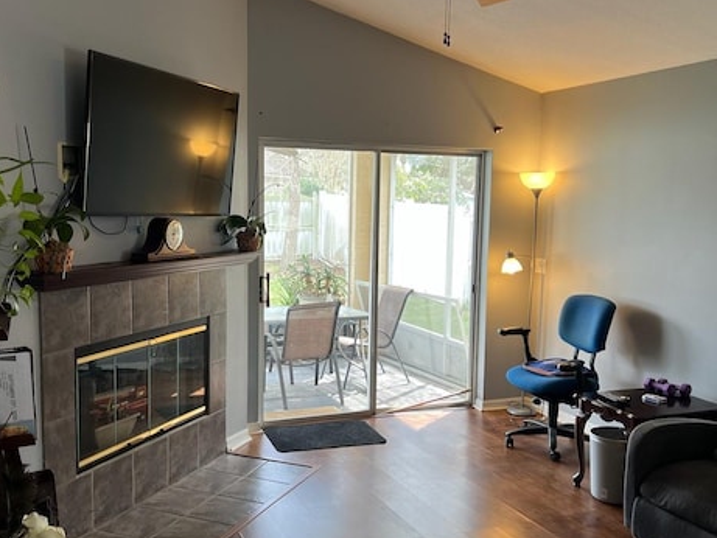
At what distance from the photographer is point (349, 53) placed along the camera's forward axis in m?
5.06

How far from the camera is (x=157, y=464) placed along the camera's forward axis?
391 cm

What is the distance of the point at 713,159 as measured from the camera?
4.28 meters

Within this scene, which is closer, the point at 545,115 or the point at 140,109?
the point at 140,109

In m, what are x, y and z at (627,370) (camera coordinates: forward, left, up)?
(4.90, -1.81, -0.69)

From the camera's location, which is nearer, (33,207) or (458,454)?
(33,207)

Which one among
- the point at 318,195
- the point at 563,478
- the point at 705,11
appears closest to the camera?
the point at 705,11

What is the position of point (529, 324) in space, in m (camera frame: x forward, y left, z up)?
(5.82, -1.37, -0.44)

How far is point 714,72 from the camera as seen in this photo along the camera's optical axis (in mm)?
4245

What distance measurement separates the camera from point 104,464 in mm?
3523

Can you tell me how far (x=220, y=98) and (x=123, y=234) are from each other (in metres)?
0.95

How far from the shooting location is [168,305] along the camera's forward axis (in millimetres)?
3929

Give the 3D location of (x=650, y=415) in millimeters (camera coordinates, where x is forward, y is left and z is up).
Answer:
(3876, -1557, -784)

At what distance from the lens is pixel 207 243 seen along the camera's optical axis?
4.33m

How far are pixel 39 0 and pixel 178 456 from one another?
2.46 meters

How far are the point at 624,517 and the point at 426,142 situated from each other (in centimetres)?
290

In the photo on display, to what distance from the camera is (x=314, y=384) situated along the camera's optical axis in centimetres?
536

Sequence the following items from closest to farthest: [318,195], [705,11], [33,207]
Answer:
1. [33,207]
2. [705,11]
3. [318,195]

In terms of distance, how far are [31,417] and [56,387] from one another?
1154 mm

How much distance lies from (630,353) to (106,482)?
3383mm

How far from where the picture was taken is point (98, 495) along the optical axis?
11.4 ft

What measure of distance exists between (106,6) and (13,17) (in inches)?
24.1
